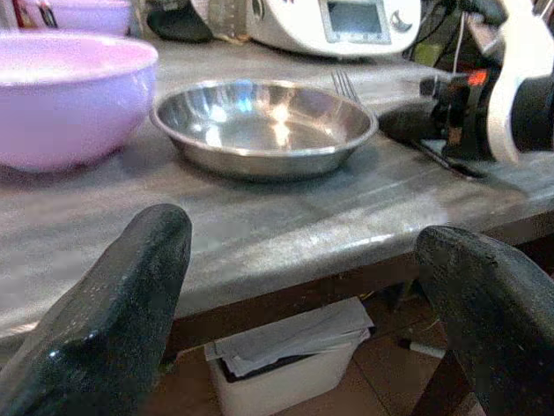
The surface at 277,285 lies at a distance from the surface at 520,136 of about 173 millimeters.
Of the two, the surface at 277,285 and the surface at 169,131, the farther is the surface at 169,131.
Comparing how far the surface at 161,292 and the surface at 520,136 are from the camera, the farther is the surface at 520,136.
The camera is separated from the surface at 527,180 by 246 millimeters.
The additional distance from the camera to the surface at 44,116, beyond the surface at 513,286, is 113 millimeters.
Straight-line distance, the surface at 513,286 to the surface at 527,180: 225 millimeters.
